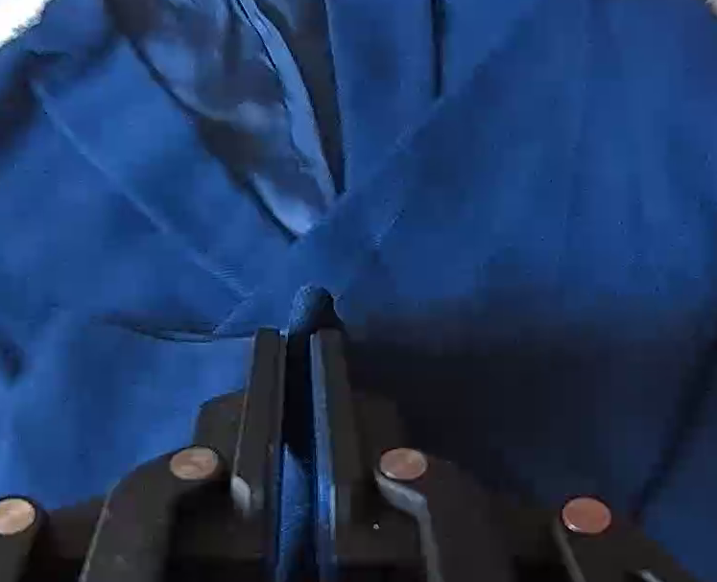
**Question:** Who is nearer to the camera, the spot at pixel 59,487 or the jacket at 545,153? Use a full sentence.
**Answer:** From the camera's viewpoint, the closer of the spot at pixel 59,487 and the jacket at 545,153 is the spot at pixel 59,487.

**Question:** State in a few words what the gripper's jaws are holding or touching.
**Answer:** A fold of the garment's fabric

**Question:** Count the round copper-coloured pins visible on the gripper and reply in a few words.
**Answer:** Four round pins

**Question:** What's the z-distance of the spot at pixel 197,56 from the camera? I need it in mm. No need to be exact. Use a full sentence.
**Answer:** The distance from the camera to the spot at pixel 197,56 is 263 millimetres.

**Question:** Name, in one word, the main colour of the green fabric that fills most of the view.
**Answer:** Blue

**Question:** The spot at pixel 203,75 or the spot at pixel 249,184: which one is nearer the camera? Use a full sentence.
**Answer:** For the spot at pixel 203,75 versus the spot at pixel 249,184, closer to the camera is the spot at pixel 249,184.

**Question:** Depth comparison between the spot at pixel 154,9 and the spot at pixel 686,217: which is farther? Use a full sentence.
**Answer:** In terms of distance to the camera, between the spot at pixel 154,9 and the spot at pixel 686,217 the larger belongs to the spot at pixel 154,9.

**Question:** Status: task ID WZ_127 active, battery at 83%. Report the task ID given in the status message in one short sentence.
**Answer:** The task ID is WZ_127.

